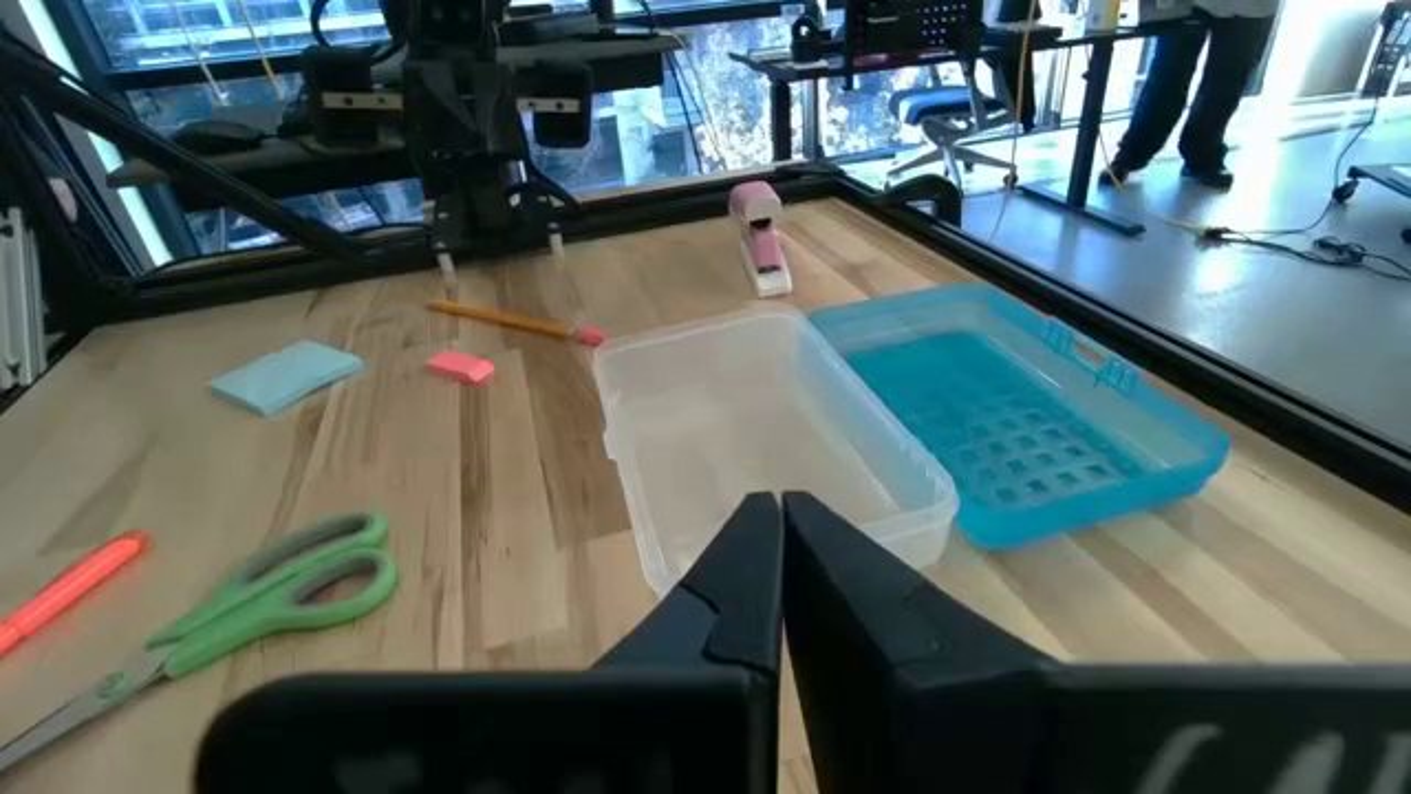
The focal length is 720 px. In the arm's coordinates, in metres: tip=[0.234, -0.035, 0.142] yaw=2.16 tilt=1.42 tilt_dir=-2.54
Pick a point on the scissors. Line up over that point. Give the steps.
Scissors: pixel (261, 605)
Where the gripper would land: below the picture
Gap right in the picture ≈ -0.220 m
Gap up in the picture ≈ 0.140 m
Picture right, in the arm's axes = (cos(yaw), sin(yaw)) = (cos(2.16), sin(2.16)) = (-0.556, 0.831)
Picture up, in the arm's axes = (-sin(yaw), cos(yaw)) = (-0.831, -0.556)
Move = gap right * picture right + gap up * picture up = -0.220 * (-0.556, 0.831) + 0.140 * (-0.831, -0.556) = (0.006, -0.261) m
Target = tip + move = (0.234, -0.035) + (0.006, -0.261) = (0.240, -0.296) m
Length of the move = sqrt(0.006^2 + (-0.261)^2) = 0.261 m
Lined up before the move (within 0.02 m)? 0.261 >= 0.02, so no
